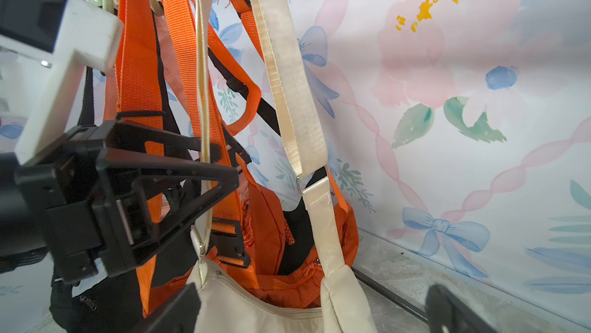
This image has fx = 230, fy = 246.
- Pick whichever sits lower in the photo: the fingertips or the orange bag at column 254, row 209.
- The fingertips.
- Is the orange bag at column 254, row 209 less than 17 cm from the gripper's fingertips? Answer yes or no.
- No.
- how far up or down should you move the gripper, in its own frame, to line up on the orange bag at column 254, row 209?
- Down: 13.4 cm.
